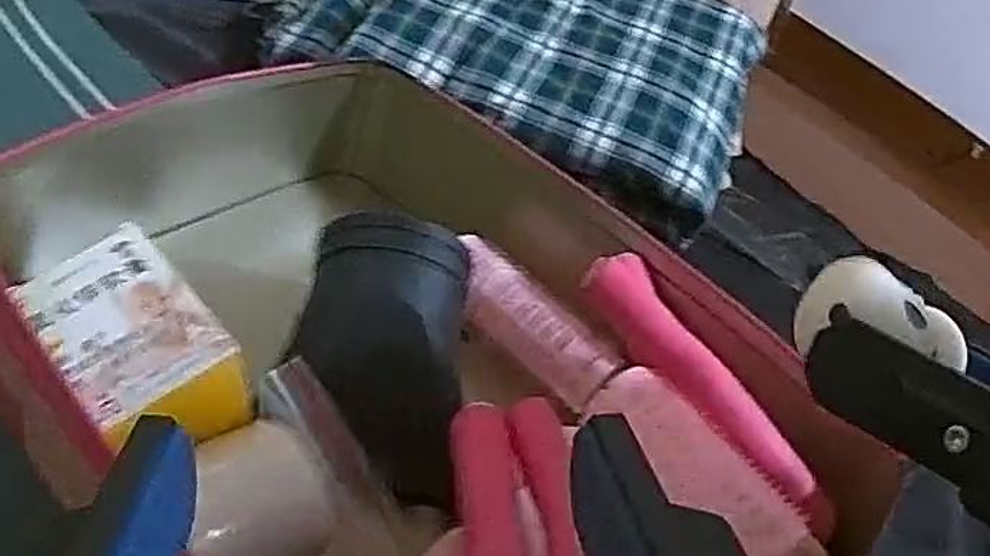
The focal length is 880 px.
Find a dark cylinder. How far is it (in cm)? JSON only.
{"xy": [381, 330], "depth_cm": 24.4}
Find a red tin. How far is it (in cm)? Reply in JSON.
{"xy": [17, 343], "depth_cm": 19.6}
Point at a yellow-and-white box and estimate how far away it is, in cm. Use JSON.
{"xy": [138, 330], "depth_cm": 20.5}
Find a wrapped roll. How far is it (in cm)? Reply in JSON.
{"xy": [255, 495], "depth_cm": 18.8}
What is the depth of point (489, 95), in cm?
34.9
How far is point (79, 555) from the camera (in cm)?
8.5
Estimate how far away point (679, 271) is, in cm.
26.8
